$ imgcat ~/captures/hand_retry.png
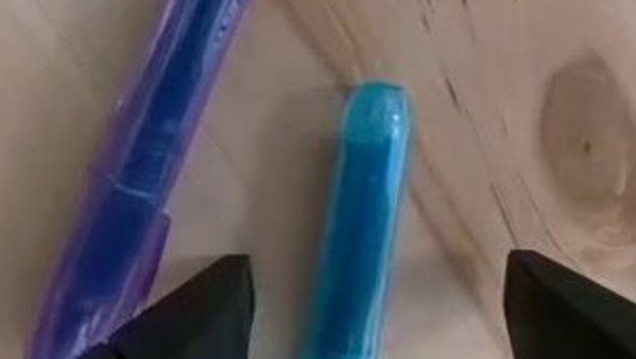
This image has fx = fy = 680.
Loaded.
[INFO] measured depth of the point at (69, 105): 102 mm
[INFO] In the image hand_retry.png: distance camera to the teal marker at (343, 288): 107 mm
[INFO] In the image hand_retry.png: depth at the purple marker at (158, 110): 96 mm
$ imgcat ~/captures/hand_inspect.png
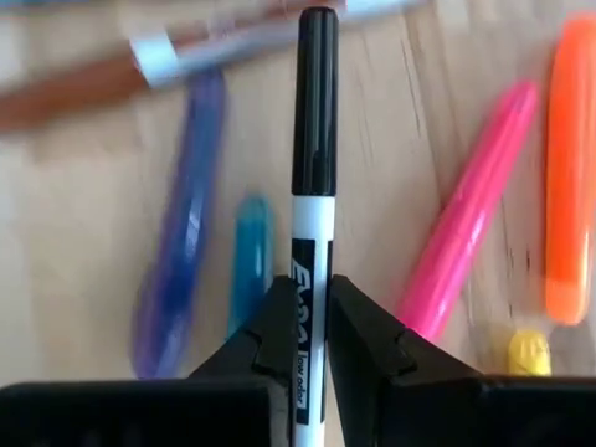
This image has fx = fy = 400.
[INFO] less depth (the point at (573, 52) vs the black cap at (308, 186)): the black cap at (308, 186)
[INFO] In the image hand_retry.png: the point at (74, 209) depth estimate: 107 mm
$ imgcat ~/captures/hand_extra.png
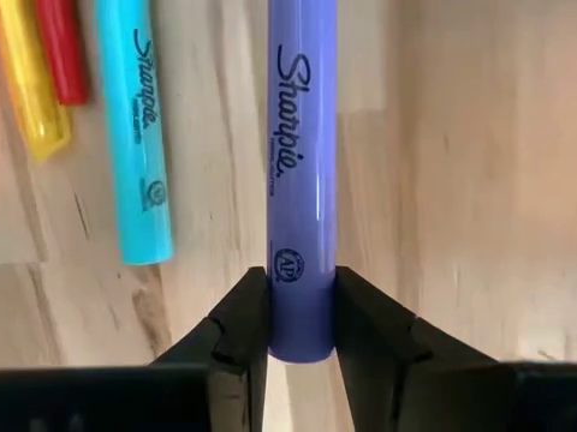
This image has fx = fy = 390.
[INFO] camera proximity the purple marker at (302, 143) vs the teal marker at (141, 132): the purple marker
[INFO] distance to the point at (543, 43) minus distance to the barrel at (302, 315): 42 mm
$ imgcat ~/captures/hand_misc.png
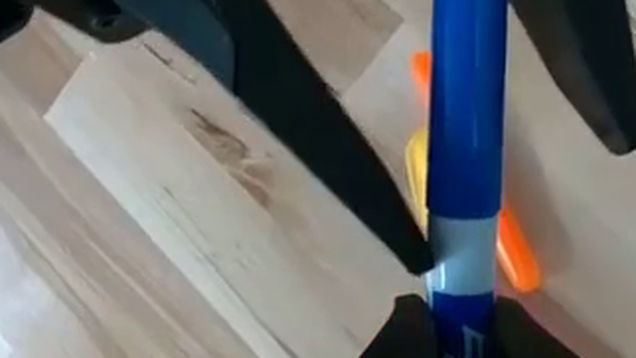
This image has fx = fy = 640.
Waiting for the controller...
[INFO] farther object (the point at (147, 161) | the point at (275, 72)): the point at (147, 161)
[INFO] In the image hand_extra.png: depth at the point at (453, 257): 148 mm
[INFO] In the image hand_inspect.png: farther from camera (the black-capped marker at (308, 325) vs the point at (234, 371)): the black-capped marker at (308, 325)
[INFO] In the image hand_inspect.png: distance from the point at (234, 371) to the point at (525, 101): 117 mm
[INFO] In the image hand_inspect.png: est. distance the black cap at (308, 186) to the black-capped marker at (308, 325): 34 mm
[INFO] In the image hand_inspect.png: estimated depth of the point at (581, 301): 125 mm
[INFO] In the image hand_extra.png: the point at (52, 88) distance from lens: 132 mm
